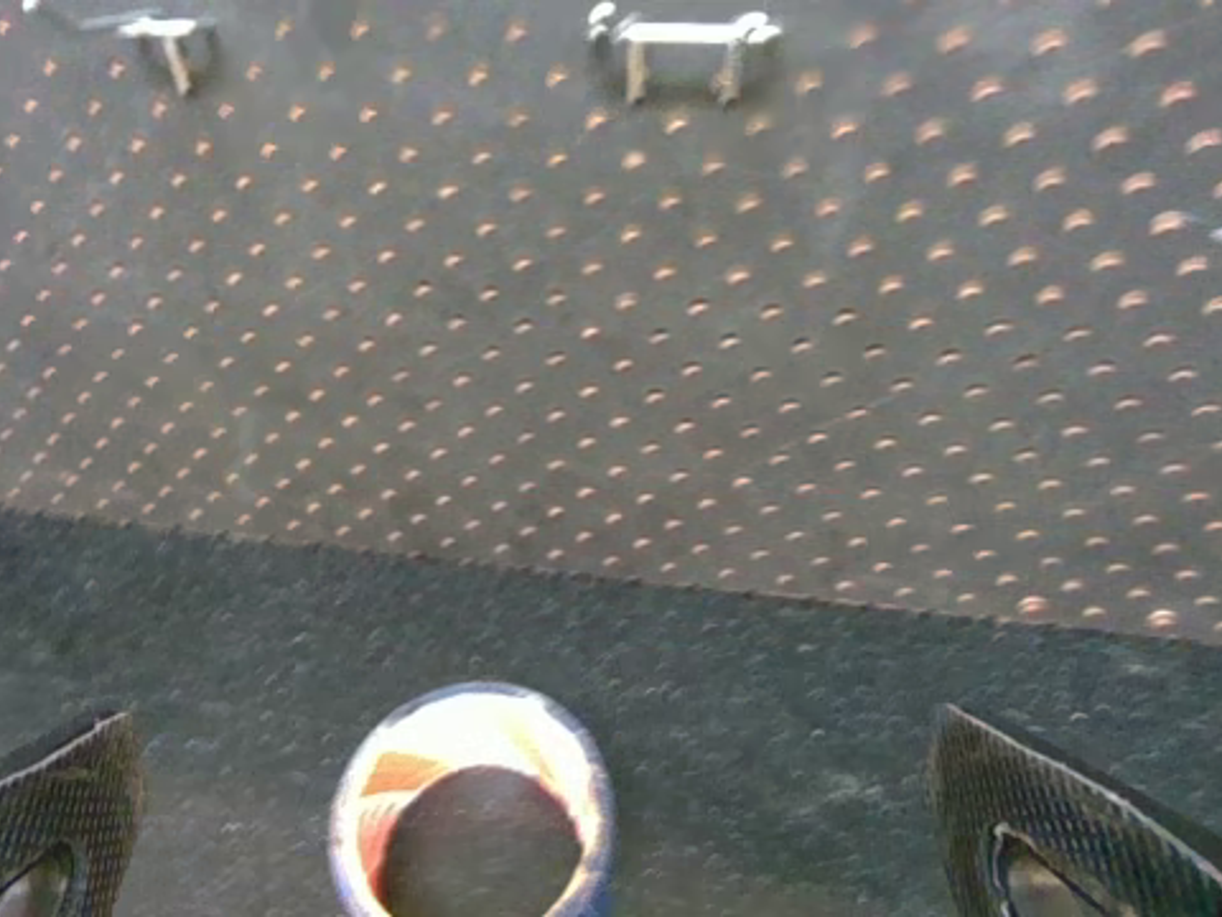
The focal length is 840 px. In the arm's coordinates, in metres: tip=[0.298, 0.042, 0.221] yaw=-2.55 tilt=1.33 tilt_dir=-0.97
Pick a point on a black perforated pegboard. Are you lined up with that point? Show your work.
Black perforated pegboard: at (877, 340)
Where the gripper would land if it went straight down: below the picture
Gap right in the picture ≈ 0.113 m
Gap up in the picture ≈ 0.197 m
Picture right, in the arm's axes = (cos(yaw), sin(yaw)) = (cos(-2.55), sin(-2.55)) = (-0.830, -0.558)
Picture up, in the arm's axes = (-sin(yaw), cos(yaw)) = (0.558, -0.830)
Move = gap right × picture right + gap up × picture up = 0.113 × (-0.830, -0.558) + 0.197 × (0.558, -0.830) = (0.016, -0.227) m
Target = tip + move = (0.298, 0.042) + (0.016, -0.227) = (0.314, -0.185) m
Length of the move = √(0.016² + (-0.227)²) = 0.228 m
Lined up (within 0.02 m)? 0.228 ≥ 0.02, so no
